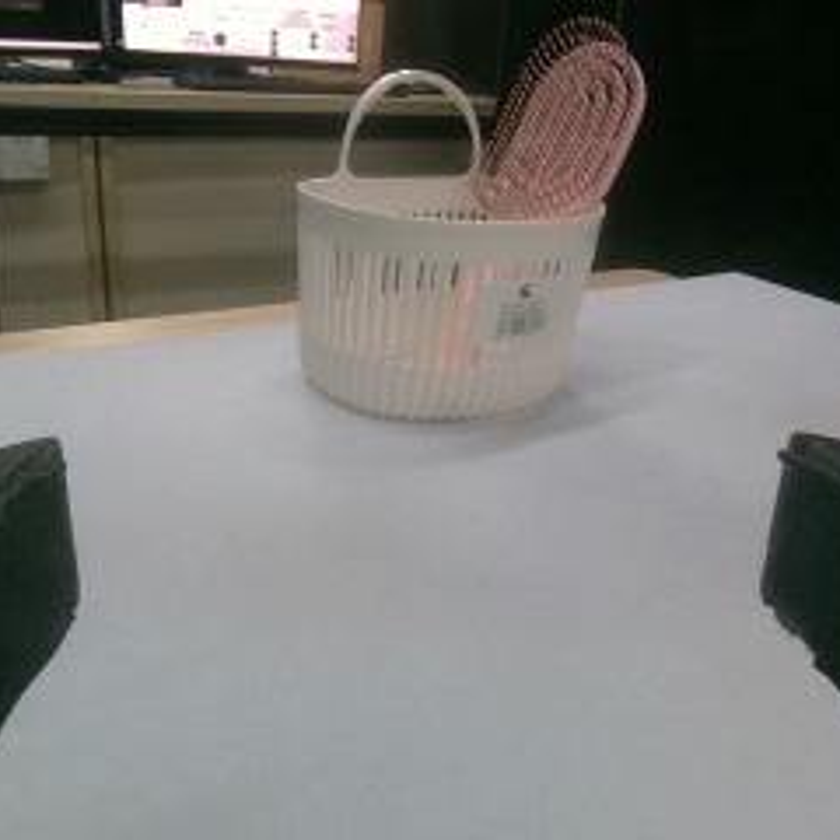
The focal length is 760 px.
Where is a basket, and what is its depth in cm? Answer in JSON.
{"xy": [439, 288], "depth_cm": 33.8}
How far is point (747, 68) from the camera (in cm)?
110.5
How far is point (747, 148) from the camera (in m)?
1.122
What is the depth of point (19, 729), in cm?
19.9
